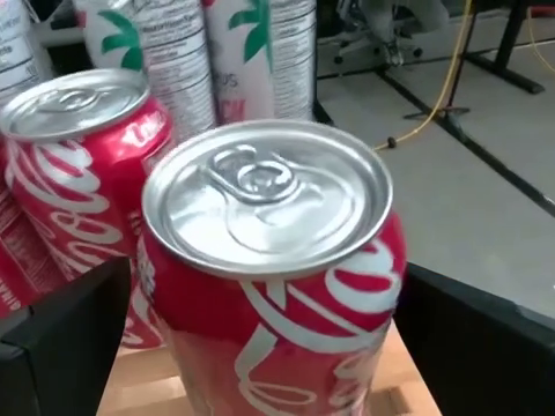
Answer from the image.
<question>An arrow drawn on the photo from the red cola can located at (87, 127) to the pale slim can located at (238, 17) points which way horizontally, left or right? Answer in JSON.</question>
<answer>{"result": "right"}</answer>
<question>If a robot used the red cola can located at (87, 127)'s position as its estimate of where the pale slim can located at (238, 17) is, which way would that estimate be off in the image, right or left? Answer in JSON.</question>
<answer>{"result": "left"}</answer>
